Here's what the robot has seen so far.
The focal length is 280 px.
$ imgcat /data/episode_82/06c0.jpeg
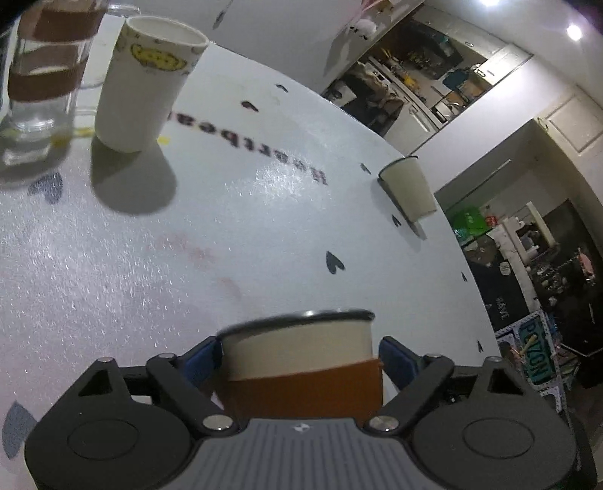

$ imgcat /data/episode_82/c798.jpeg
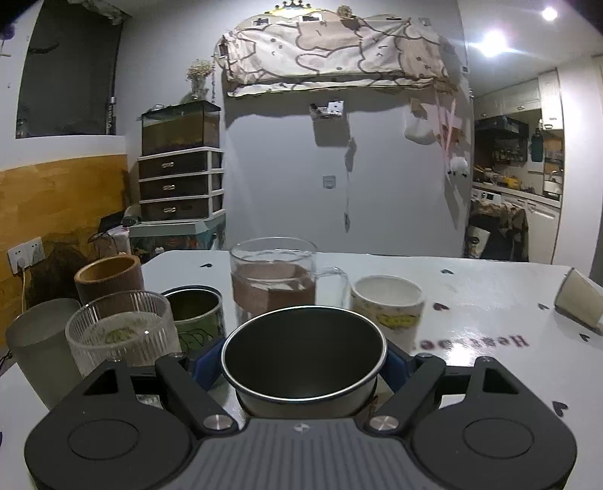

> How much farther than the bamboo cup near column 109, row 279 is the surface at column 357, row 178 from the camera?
Looks like 94.7 cm.
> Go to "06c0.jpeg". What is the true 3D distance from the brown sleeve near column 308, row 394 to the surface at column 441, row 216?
Looks like 71.5 cm.
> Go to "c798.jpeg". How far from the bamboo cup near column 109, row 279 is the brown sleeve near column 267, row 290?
I'd say 14.0 cm.
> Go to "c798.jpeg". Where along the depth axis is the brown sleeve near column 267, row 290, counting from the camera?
I'd estimate 21.9 cm.
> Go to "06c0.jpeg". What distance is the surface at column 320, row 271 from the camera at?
Roughly 25.4 cm.
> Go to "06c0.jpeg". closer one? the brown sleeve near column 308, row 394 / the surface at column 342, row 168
The brown sleeve near column 308, row 394 is the nearer one.
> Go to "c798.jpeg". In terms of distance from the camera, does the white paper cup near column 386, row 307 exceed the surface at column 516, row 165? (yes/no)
No
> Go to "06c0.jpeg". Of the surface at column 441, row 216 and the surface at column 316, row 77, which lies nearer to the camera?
The surface at column 441, row 216 is closer to the camera.
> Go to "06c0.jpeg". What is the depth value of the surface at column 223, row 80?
33.3 cm from the camera.
